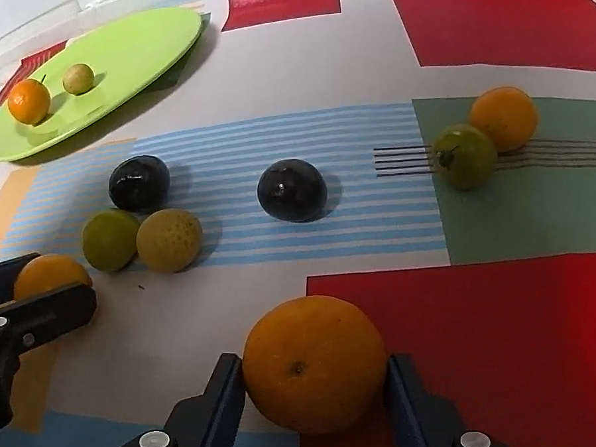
Suppose a haze effect is added that grows stronger toward the bottom of the picture; which of the green fruit at (465, 156) or the larger orange at (315, 362) looks hazier? the larger orange
If the green fruit at (465, 156) tows the larger orange at (315, 362) behind it, which way is the pair heading in the image, right or left? right
If the photo were cut vertically halfway between the green fruit at (465, 156) and the larger orange at (315, 362), would the larger orange at (315, 362) be on the left or right piece? left
Would `dist(the larger orange at (315, 362)) > dist(the green fruit at (465, 156))` evaluate to true, with dist measured from the camera? no
With a depth crop keeping only points farther than some threshold, which of the larger orange at (315, 362) or the green fruit at (465, 156) could be kept while the other is removed? the green fruit
